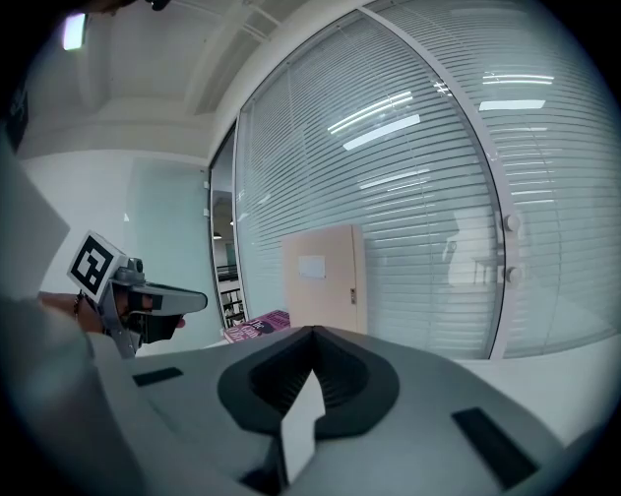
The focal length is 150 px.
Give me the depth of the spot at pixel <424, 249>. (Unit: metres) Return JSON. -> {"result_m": 0.275}
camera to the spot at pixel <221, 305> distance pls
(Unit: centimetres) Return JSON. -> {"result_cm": 149.9}
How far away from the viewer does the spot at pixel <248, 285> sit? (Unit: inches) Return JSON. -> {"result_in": 31.5}
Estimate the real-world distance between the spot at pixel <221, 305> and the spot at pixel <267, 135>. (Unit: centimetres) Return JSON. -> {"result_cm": 170.4}
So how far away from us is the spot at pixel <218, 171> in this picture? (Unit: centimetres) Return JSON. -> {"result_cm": 156.0}
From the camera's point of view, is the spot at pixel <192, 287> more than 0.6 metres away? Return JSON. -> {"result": true}
